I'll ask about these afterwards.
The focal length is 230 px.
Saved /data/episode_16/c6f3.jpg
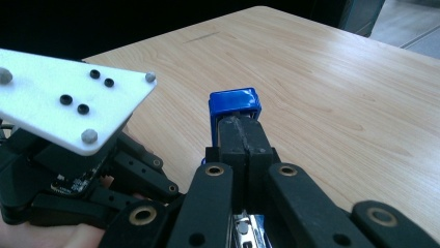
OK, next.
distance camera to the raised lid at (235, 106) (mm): 119
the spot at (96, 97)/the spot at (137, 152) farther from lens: spot at (137, 152)
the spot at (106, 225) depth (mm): 122
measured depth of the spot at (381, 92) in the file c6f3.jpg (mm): 313
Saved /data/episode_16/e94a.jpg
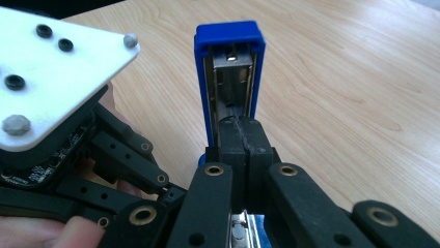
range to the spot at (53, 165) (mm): 103
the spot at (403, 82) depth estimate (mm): 250
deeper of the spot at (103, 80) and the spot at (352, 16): spot at (352, 16)
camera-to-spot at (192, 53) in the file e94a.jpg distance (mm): 293
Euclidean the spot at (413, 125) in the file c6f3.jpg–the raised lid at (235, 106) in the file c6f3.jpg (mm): 264
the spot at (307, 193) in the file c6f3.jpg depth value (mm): 61
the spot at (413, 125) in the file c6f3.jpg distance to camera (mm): 264
